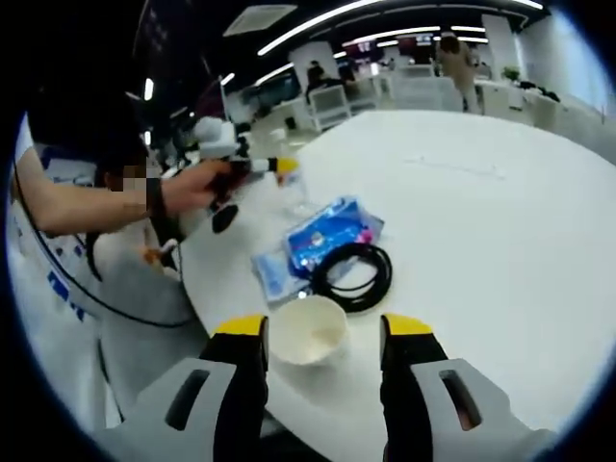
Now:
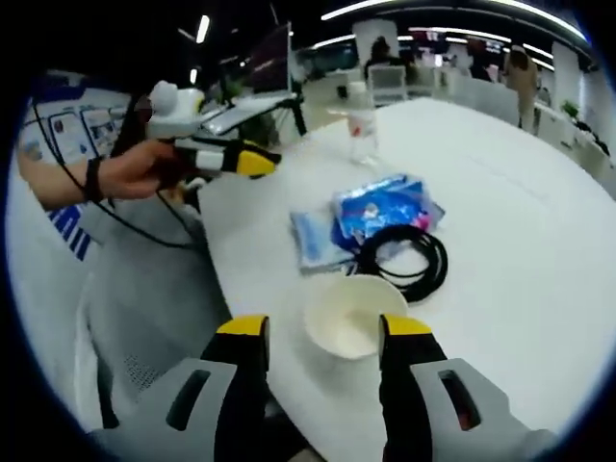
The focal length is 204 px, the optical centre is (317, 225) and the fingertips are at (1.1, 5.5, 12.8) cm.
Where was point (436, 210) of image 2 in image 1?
[376, 222]
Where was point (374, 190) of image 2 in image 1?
[316, 220]
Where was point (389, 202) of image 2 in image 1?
[332, 227]
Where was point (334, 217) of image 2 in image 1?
[286, 252]
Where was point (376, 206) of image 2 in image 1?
[321, 234]
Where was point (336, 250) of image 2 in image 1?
[294, 281]
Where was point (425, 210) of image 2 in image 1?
[366, 225]
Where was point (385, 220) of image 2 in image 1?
[331, 244]
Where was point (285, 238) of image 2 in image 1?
[251, 281]
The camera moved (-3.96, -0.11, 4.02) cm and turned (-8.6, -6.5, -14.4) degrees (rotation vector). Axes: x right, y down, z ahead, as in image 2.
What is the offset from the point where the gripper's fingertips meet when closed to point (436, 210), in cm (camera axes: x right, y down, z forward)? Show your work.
Match in image 1: (376, 222)
Lens distortion: too large to triangulate
Depth ≈ 24.8 cm
Right of the camera ≈ 16.5 cm
Down from the camera ≈ -2.1 cm
From the fingertips = (right, down, depth) - fingertips = (16.5, -2.1, 24.8) - (1.1, 5.5, 12.8) = (15.4, -7.6, 12.0) cm
If I closed now, would that point be between the fingertips? no
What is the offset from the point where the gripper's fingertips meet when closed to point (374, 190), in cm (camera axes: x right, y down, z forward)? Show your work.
Match in image 1: (316, 220)
Lens distortion: too large to triangulate
Depth ≈ 30.2 cm
Right of the camera ≈ 8.9 cm
Down from the camera ≈ -5.5 cm
From the fingertips = (right, down, depth) - fingertips = (8.9, -5.5, 30.2) - (1.1, 5.5, 12.8) = (7.8, -11.0, 17.4) cm
If I closed now, would that point be between the fingertips? no
